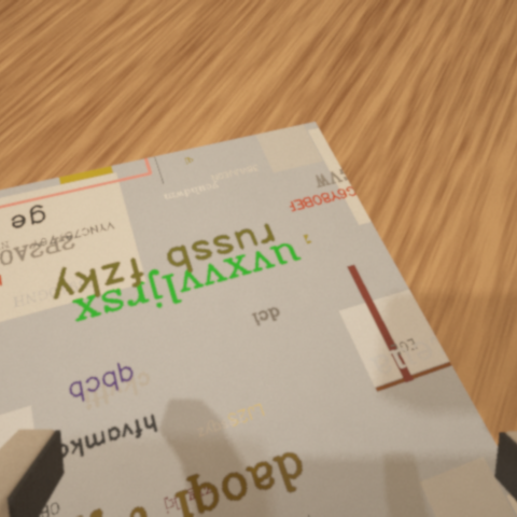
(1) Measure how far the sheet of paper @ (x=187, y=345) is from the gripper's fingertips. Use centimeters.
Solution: 7.9
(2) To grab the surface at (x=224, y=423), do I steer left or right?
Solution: left
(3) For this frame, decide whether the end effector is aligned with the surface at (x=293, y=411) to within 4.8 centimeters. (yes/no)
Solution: yes
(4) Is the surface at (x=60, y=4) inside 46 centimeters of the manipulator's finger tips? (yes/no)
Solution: yes
